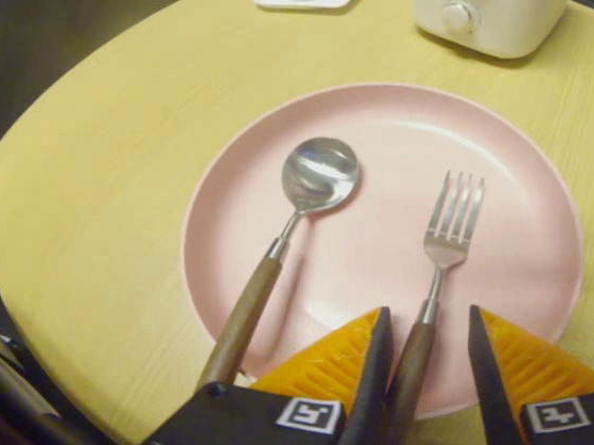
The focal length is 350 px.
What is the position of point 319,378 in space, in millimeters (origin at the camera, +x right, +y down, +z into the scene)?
(2, 57, 103)

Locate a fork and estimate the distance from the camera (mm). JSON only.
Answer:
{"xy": [450, 226], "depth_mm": 181}

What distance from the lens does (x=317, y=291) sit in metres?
0.184

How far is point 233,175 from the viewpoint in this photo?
0.681 ft

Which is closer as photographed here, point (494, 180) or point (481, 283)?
point (481, 283)

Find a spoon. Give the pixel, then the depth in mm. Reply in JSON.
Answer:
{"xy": [306, 189], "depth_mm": 204}

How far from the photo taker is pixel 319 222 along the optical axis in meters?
0.202

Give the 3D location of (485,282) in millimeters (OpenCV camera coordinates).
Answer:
(95, 39, 161)

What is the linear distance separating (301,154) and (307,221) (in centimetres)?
4.7

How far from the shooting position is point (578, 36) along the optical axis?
254 mm

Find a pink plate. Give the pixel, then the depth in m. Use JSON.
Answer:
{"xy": [519, 205], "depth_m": 0.173}

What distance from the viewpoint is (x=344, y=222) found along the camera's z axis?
19.9 cm

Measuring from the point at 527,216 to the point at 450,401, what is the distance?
128 millimetres

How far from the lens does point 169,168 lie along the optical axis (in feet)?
0.857

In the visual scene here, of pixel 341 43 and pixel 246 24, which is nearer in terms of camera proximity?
pixel 341 43

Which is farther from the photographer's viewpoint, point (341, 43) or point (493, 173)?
point (341, 43)

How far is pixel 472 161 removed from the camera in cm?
19.5

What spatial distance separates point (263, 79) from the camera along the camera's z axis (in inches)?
11.44

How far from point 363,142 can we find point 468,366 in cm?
16.5

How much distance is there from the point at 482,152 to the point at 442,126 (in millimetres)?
34
